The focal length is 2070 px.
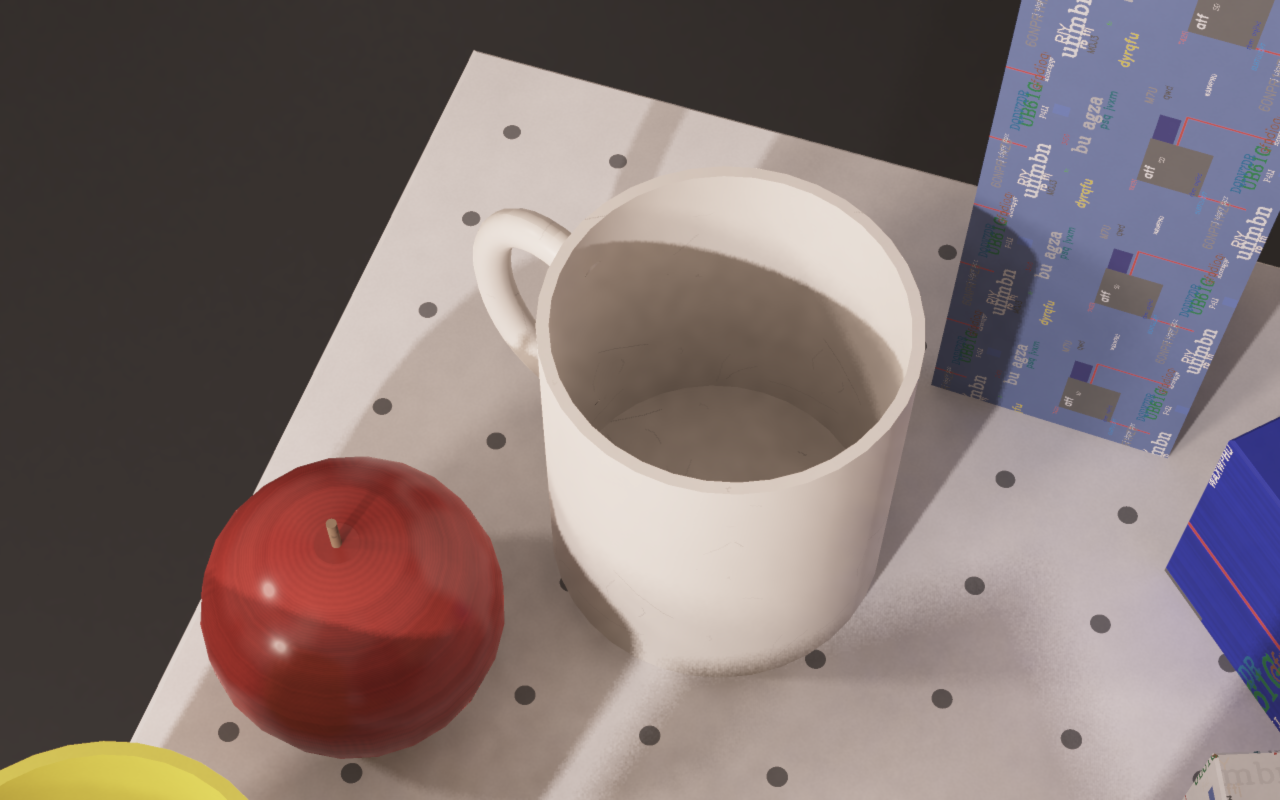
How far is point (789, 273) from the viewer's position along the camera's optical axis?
52.9 centimetres

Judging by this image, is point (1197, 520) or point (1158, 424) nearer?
point (1197, 520)

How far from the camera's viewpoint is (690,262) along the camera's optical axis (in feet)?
1.739

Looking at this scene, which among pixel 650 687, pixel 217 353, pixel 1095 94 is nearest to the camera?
pixel 1095 94

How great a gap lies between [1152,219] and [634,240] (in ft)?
0.410

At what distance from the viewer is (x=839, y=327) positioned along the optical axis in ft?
1.750

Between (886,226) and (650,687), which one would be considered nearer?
(650,687)

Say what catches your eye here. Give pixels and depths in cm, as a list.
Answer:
- mug (719, 386): 58.4 cm

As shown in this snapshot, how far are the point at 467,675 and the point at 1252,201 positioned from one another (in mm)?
215

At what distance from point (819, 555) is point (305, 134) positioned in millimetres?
974

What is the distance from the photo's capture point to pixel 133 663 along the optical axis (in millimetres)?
1207

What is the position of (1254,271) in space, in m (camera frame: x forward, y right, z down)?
(0.609, 0.181, -0.038)

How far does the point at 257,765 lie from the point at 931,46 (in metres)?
1.021

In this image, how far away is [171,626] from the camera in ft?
3.999

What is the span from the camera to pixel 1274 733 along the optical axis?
0.535 meters

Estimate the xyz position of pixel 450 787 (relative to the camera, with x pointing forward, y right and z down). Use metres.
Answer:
(0.528, -0.048, 0.099)

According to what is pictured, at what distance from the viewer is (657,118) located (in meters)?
0.638

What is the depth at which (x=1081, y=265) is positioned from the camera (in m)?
0.518
